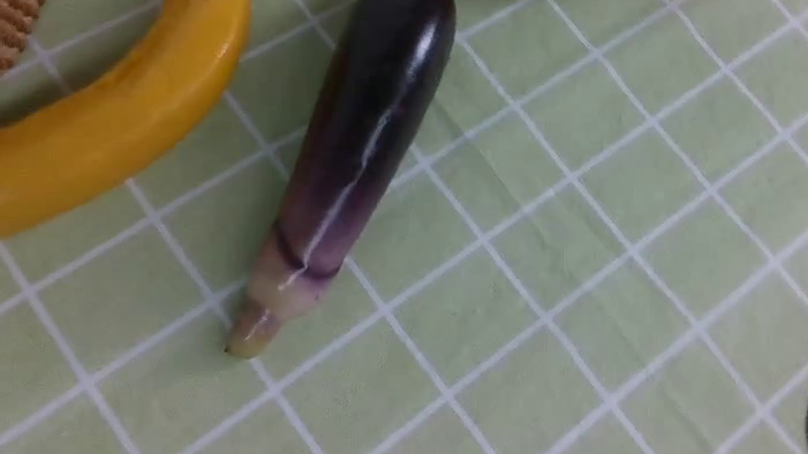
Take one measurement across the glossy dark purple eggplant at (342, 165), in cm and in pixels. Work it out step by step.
True span ≈ 3.4 cm
Edge pixels: (301, 149), (389, 183)
Apparent span = √((389 - 301)² + (183 - 149)²) = 94 px
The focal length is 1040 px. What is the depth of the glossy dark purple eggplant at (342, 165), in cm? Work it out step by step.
Depth = focal length × true span / apparent span = 1040 × 3.4 / 94 = 37.6 cm
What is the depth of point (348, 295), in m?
0.395
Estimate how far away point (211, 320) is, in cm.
37.8
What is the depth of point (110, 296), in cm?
37.3
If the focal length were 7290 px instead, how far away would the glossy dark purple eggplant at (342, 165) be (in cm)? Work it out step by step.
Depth = focal length × true span / apparent span = 7290 × 3.4 / 94 = 263.7 cm
